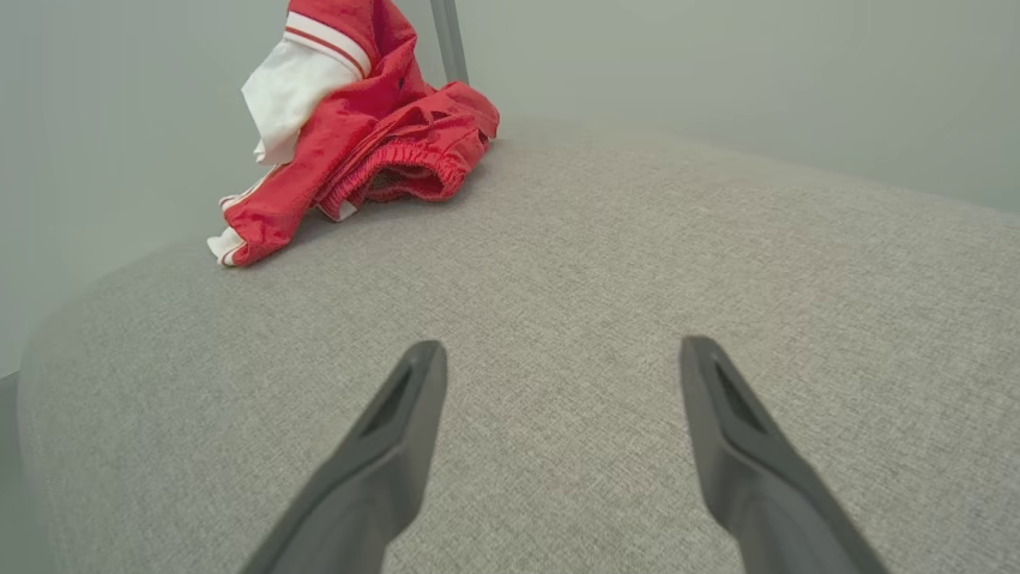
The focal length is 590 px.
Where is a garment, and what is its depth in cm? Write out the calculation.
Position in the image: (374, 136)
Edge pixels: (247, 264), (414, 33)
Span in the image = sqrt((414 - 247)**2 + (264 - 33)**2) = 285 px
Actual span ~ 20.7 cm
Depth = focal length * actual span / span in the image = 590 * 20.7 / 285 = 42.9 cm
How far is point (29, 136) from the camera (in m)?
0.758
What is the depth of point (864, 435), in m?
0.208
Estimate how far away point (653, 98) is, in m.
0.854
